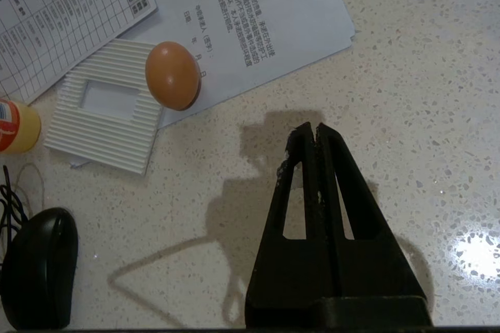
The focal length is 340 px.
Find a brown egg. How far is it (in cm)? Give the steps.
Location: (171, 65)
Edges: (172, 42), (172, 108)
Size in pixels = 108 - 42 = 66 px
Real size: about 5.8 cm
Depth = focal length * real size / size in pixels = 340 * 5.8 / 66 = 29.9 cm
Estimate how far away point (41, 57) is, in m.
0.37
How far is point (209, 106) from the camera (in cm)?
31.1
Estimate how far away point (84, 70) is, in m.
0.35
